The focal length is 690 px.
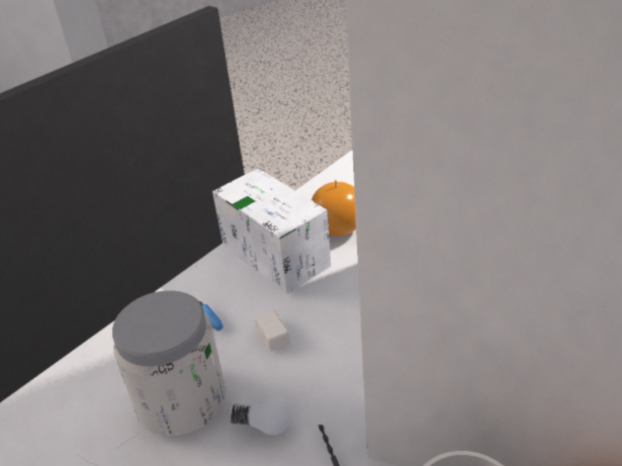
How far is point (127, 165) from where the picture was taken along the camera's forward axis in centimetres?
102.7

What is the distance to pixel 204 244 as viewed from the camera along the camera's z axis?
122.2 cm

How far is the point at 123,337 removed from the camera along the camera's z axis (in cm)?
55.0

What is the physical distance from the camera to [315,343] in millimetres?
667

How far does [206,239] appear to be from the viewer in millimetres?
1222

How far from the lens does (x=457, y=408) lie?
0.490 metres

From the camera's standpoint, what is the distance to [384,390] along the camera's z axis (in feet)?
1.653

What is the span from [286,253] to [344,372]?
13.5 cm

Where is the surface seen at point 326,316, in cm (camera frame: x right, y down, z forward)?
(1.5, 8.4, 69.4)

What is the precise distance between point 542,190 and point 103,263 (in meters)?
0.831

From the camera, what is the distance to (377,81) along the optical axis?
0.351 m

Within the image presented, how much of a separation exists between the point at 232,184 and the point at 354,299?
0.185 meters

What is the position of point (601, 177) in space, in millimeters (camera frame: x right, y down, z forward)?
(148, -28, 343)

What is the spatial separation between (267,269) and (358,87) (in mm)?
398

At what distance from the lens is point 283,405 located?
57.9 centimetres

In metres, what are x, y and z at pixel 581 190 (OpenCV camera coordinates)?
(0.140, -0.022, 0.351)
